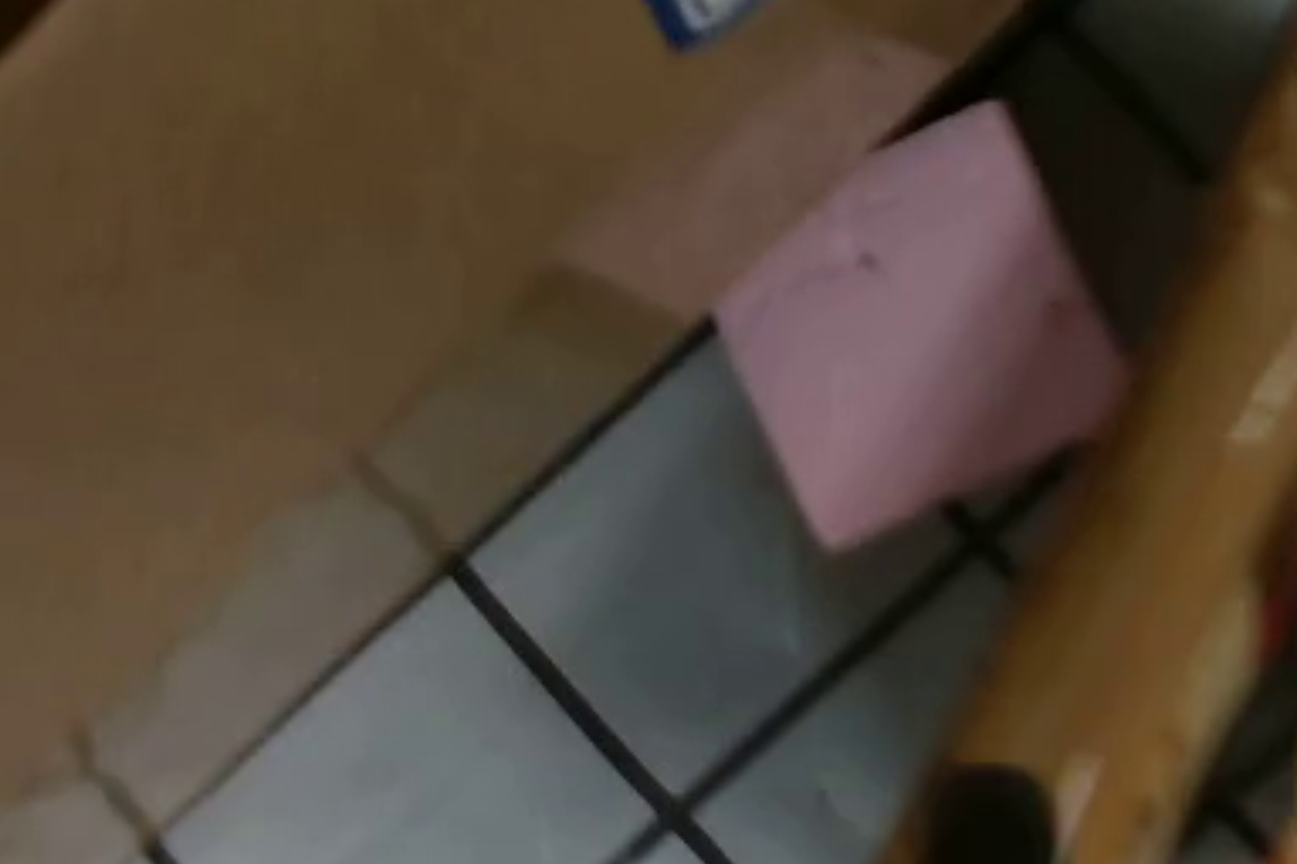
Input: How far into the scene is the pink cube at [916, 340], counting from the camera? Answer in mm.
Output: 206 mm
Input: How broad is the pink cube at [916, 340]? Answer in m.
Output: 0.035 m
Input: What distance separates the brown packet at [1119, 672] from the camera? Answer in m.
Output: 0.169 m
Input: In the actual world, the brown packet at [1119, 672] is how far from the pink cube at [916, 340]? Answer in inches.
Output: 2.0 in
